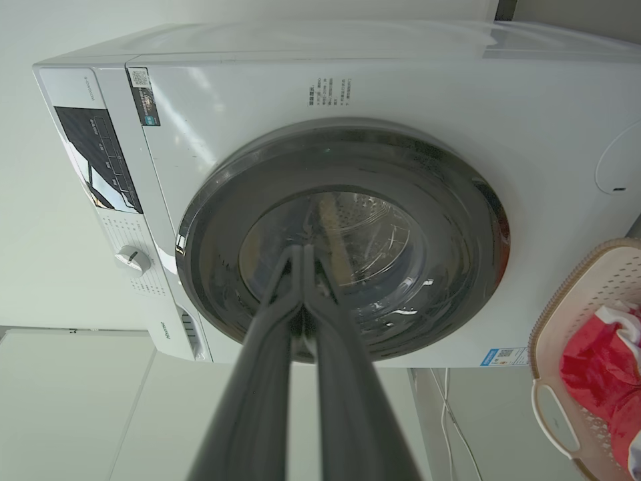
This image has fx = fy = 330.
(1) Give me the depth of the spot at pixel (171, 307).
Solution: 61.2 cm
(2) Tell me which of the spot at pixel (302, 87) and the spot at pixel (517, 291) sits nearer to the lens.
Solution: the spot at pixel (302, 87)
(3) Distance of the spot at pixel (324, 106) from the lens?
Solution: 37.8 cm
